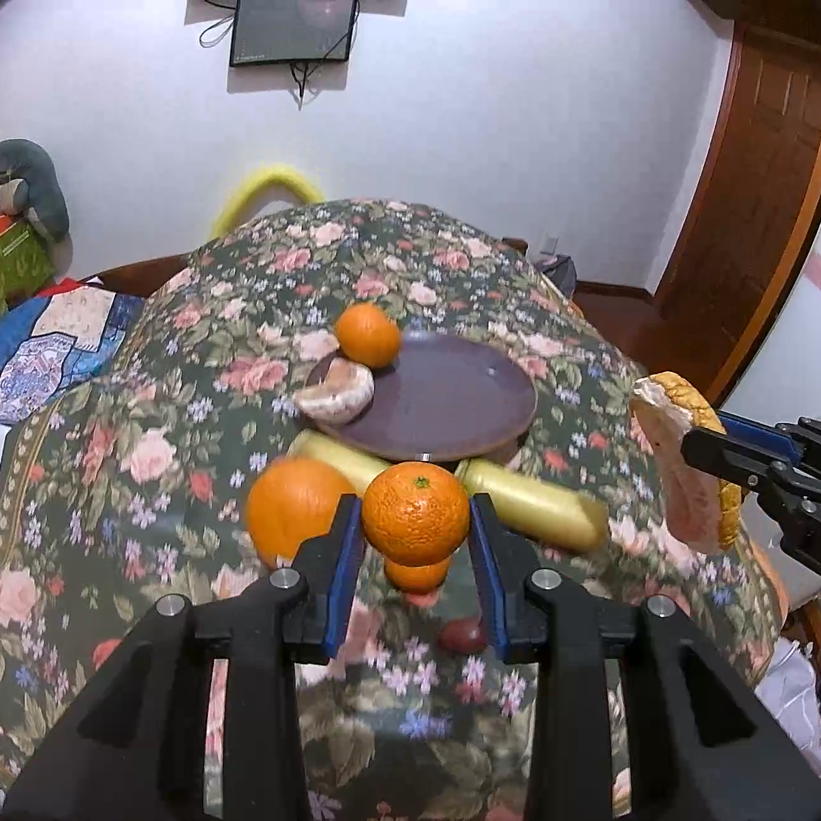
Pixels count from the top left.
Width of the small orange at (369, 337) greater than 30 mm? Yes
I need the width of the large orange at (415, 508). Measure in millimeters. ~31 mm
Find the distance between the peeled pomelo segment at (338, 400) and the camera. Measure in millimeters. ~273 mm
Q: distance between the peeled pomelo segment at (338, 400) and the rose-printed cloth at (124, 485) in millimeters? ~168 mm
